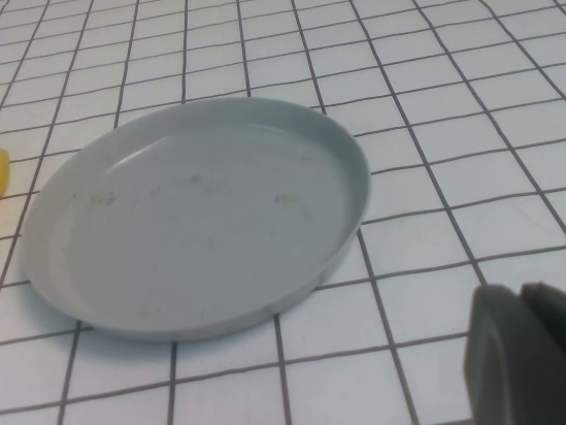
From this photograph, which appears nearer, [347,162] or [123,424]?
[123,424]

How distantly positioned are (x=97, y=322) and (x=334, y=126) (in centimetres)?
17.9

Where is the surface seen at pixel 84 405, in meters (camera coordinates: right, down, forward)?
(-0.086, 0.084, 0.271)

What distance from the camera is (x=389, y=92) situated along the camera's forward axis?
1.417ft

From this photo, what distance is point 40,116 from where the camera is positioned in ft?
1.550

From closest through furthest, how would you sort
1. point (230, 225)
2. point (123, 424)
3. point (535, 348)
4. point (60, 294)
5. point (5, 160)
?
point (535, 348) < point (123, 424) < point (60, 294) < point (230, 225) < point (5, 160)

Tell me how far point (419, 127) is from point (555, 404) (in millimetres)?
338

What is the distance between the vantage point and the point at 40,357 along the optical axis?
0.969 ft

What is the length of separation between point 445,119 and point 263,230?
0.146 m

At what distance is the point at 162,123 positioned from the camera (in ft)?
1.378

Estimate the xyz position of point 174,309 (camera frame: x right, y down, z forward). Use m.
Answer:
(-0.052, 0.047, 0.302)

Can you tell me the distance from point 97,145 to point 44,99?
12.3 centimetres

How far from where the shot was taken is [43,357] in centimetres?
29.5

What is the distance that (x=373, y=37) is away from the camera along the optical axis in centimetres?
49.6

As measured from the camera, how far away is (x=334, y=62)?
1.559 ft

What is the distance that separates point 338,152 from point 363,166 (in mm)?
28

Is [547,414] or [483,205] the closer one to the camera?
[547,414]

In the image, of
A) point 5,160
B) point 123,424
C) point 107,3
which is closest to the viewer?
point 123,424

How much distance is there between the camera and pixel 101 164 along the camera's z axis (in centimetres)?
39.7

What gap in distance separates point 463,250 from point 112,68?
0.337m

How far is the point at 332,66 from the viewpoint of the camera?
1.543ft

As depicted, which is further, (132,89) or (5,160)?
(132,89)

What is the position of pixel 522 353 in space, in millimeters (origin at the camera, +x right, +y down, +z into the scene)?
(33, 19, 86)
